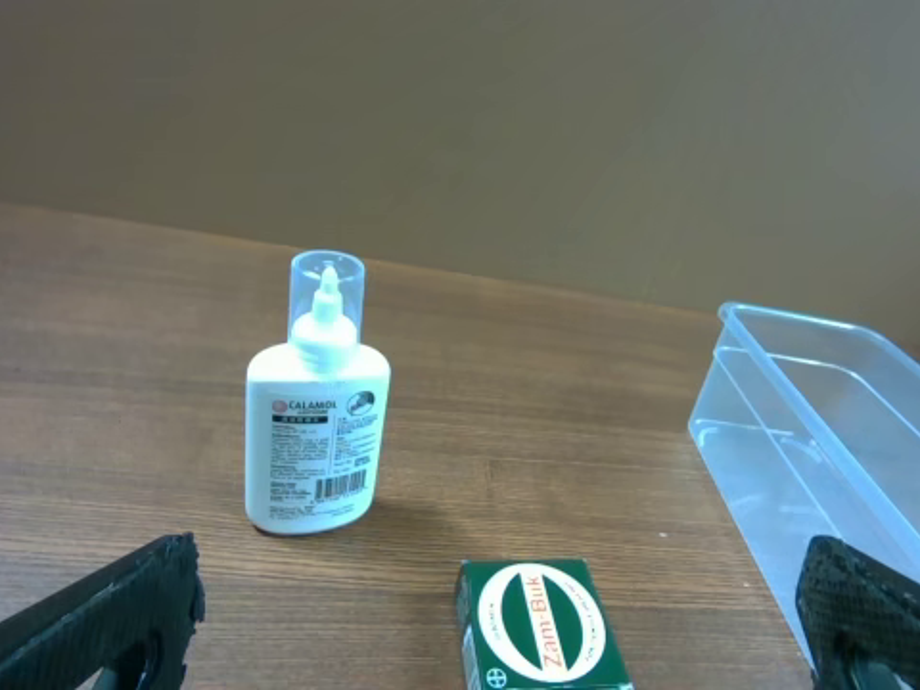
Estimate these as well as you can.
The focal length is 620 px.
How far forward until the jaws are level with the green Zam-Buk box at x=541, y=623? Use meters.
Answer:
0.114m
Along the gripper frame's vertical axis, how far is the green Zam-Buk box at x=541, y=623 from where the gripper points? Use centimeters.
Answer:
15.0cm down
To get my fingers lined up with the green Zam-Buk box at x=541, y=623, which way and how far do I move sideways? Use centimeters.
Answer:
1.7cm right
